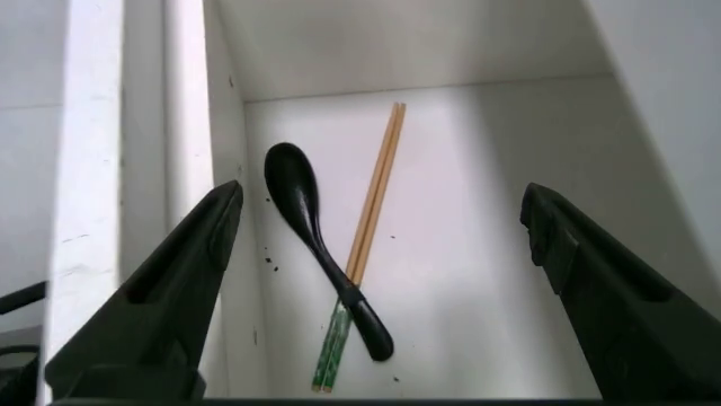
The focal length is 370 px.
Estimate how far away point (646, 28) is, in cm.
12.1
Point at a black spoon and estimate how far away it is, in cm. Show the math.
Position in the image: (288, 170)
Endpoints: (274, 145), (374, 360)
Apparent size = √((374 − 274)² + (360 − 145)²) = 237 px
Physical size ≈ 17.2 cm
Distance from the camera = focal length × physical size / apparent size = 370 × 17.2 / 237 = 26.9 cm
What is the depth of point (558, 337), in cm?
27.1
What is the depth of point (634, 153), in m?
0.320
